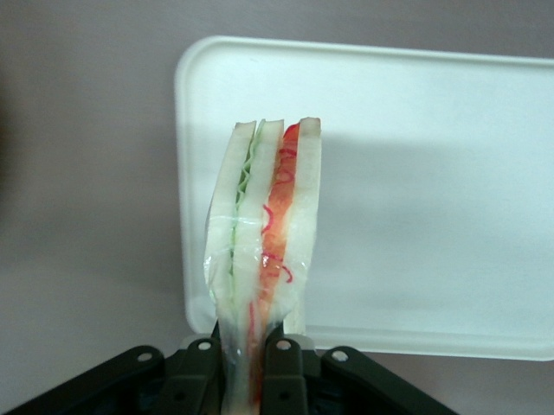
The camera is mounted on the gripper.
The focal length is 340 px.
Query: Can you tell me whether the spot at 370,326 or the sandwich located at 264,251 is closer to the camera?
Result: sandwich located at 264,251
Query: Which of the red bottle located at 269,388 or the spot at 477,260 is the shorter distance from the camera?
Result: can't see any red bottle
